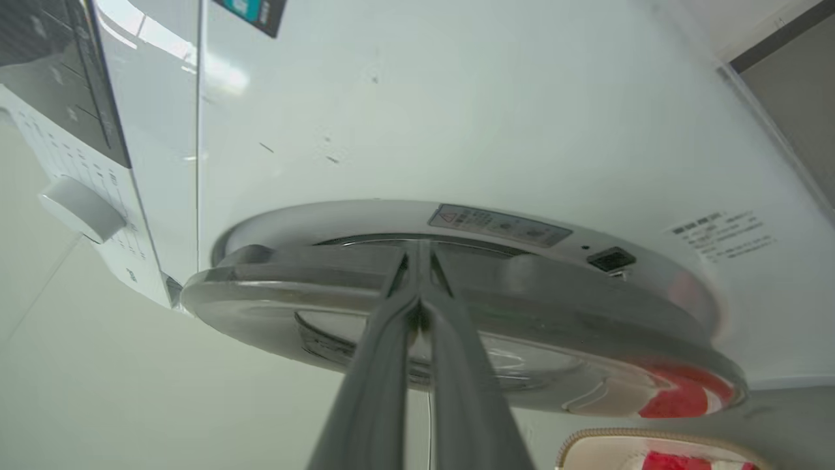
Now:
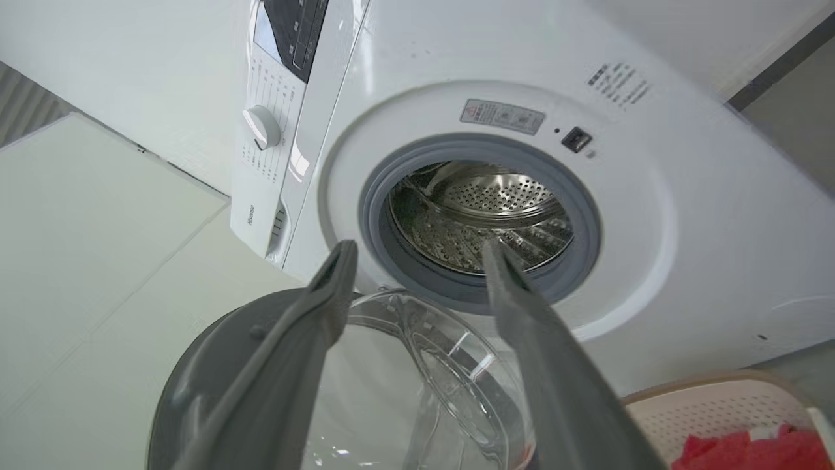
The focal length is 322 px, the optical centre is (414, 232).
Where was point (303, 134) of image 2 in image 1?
[159, 224]
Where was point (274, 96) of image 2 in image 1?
[86, 172]
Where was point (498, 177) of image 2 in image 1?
hidden
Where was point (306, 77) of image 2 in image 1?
[126, 161]
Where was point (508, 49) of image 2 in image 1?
[536, 170]
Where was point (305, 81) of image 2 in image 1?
[126, 166]
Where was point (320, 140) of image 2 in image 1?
[192, 234]
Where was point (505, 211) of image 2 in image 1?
hidden
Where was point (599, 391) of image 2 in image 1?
on the gripper
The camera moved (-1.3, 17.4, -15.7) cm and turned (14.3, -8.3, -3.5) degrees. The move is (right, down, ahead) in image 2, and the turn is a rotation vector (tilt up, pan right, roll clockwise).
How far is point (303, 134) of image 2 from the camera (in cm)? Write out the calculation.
In image 1: (159, 224)
Lens distortion: small
Without the rotation = (159, 224) rotated by (-14.3, 8.3, 3.5) degrees = (222, 289)
Parallax in y = 289 - 134 = 155 px
Pixels from centre = 289 - 232 = 57 px
Depth = (focal length × move down - pixels from centre × move ahead) / parallax = (322 × 17.4 - 57 × (-15.7)) / 155 = (5602.8 - (-894.9)) / 155 = 6497.7 / 155 = 41.9 cm
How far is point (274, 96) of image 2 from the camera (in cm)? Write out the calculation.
In image 1: (86, 172)
Lens distortion: too large to triangulate
Depth ≈ 40.0 cm
